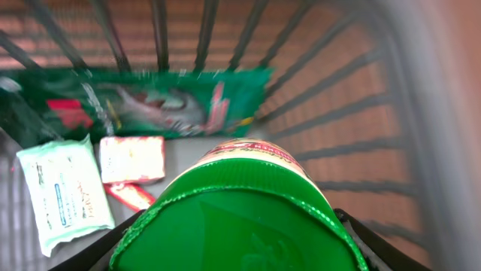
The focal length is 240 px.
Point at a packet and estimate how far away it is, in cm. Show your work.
Pixel: (68, 194)
Endpoints: (50, 142), (77, 236)
Apparent size = sqrt((77 - 50)^2 + (236 - 142)^2) = 98 px
True size ≈ 11.4 cm
Depth = focal length * true size / apparent size = 240 * 11.4 / 98 = 27.9 cm
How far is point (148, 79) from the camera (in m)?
0.227
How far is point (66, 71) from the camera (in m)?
0.205
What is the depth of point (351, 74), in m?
0.209
